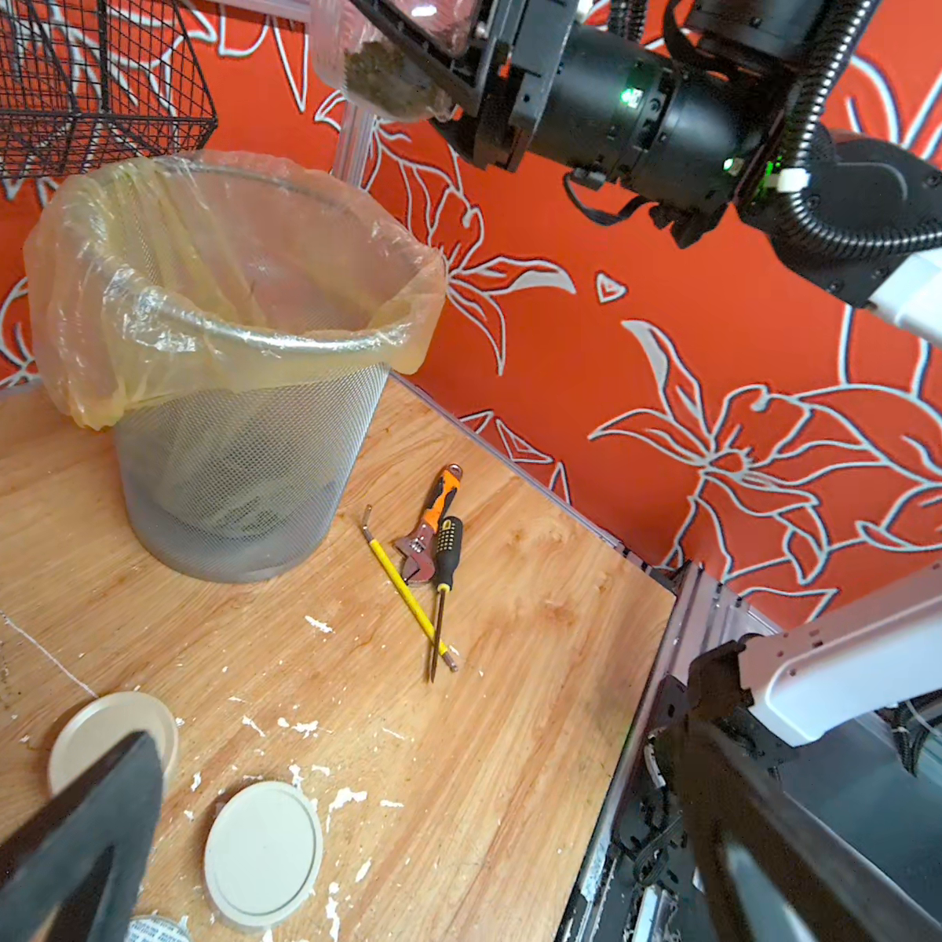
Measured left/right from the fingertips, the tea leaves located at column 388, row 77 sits 0.6 inches to the left.
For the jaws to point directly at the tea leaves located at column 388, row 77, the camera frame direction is up.
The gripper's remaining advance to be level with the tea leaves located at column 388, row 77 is 11.1 inches.
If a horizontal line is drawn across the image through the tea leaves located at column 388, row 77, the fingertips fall below it.
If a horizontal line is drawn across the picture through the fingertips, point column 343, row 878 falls below it.
